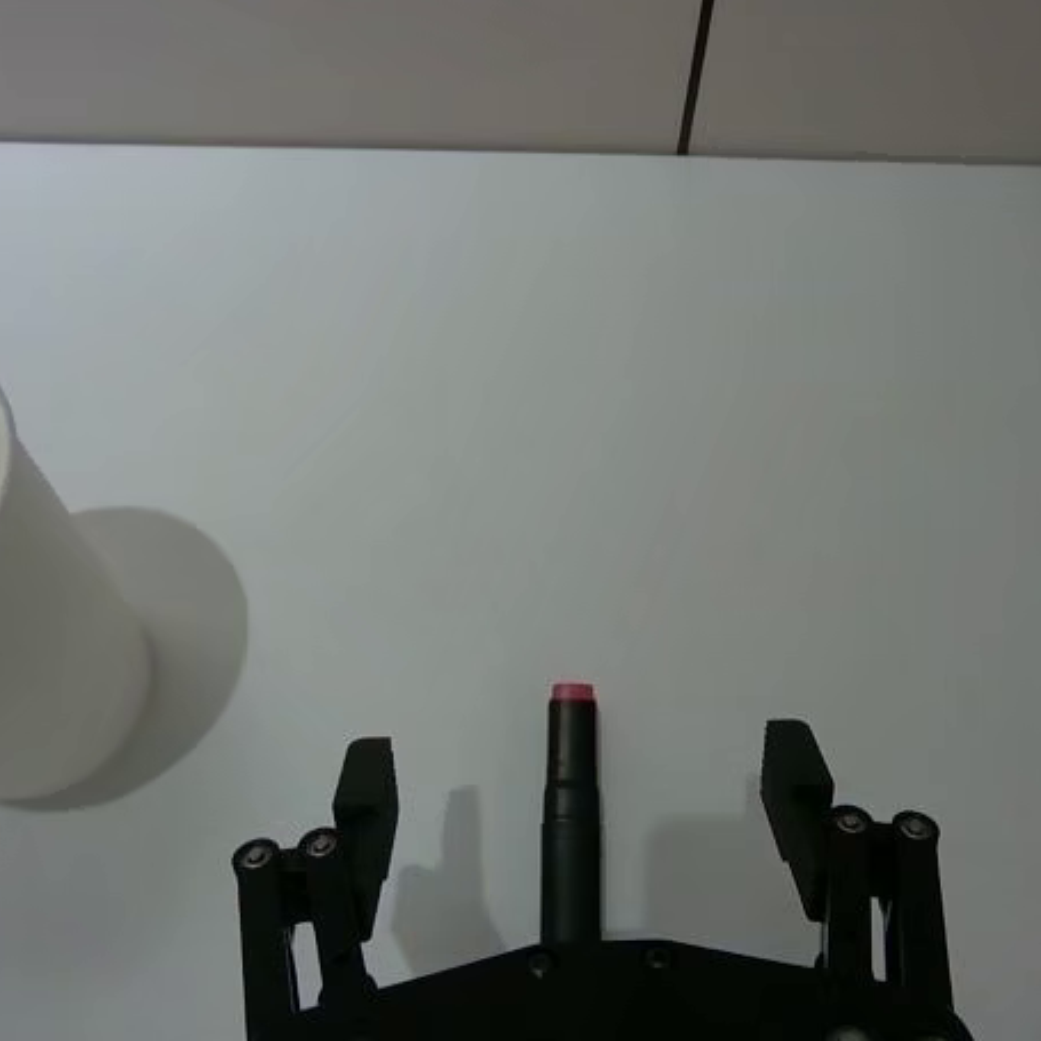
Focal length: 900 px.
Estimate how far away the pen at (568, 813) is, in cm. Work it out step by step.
True span ~ 1.8 cm
Opposite edges: (543, 813), (600, 813)
Apparent span = 600 - 543 = 57 px
Distance = focal length * true span / apparent span = 900 * 1.8 / 57 = 28.4 cm
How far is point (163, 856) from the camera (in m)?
0.28
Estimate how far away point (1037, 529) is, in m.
0.35
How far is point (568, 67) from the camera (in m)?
0.39
